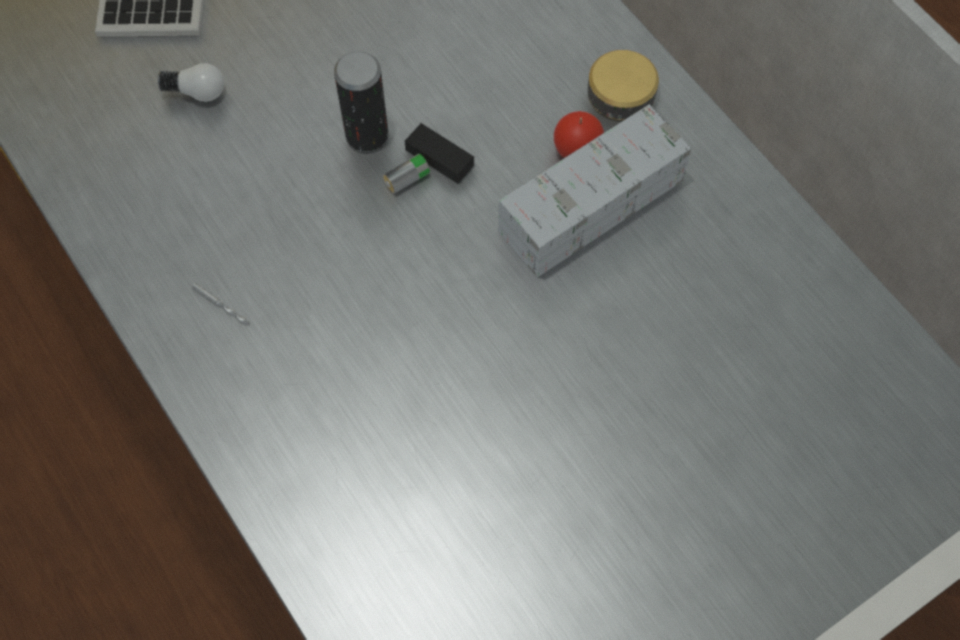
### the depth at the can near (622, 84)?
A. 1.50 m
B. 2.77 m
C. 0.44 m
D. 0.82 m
A. 1.50 m

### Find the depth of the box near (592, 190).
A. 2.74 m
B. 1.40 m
B. 1.40 m

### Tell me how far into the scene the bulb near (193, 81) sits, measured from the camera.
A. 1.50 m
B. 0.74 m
A. 1.50 m

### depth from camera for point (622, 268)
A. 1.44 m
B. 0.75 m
A. 1.44 m

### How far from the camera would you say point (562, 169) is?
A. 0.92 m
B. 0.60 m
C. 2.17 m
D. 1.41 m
D. 1.41 m

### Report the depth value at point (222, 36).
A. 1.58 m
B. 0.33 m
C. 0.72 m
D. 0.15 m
A. 1.58 m

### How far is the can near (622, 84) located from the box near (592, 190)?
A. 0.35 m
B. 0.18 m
B. 0.18 m

